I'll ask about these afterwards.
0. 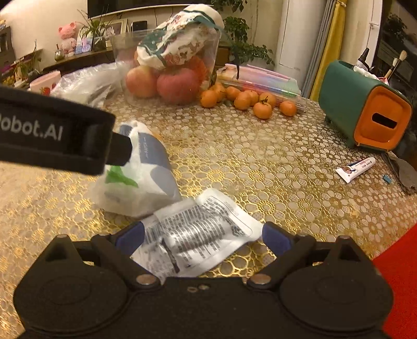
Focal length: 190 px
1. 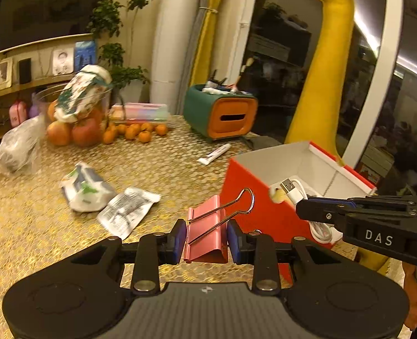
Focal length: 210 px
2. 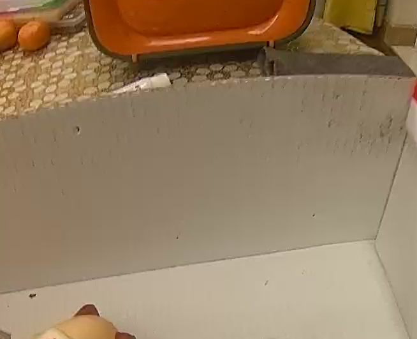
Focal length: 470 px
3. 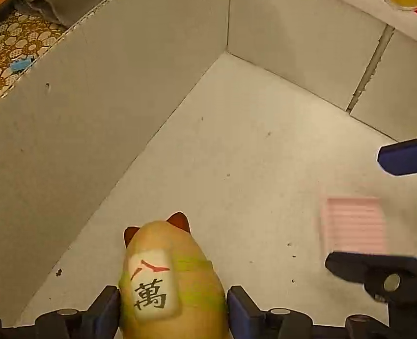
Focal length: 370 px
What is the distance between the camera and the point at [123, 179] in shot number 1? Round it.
41 cm.
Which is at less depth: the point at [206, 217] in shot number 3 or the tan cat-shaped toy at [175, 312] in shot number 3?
The tan cat-shaped toy at [175, 312] in shot number 3.
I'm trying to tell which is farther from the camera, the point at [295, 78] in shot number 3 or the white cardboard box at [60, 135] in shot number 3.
The point at [295, 78] in shot number 3.
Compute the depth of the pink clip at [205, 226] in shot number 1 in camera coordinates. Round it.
14 cm.
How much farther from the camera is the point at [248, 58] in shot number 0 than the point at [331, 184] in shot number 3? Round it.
101 cm.
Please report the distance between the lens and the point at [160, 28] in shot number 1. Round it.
139 cm.
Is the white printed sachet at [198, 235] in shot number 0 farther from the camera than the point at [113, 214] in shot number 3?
No.
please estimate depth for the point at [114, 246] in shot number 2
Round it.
23 cm.
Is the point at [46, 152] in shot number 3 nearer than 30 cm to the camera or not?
Yes.
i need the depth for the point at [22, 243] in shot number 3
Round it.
15 cm.
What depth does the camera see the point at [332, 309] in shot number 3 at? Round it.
18 cm.
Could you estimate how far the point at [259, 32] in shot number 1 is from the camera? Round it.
154 cm.
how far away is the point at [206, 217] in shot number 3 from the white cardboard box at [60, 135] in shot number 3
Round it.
9 cm.
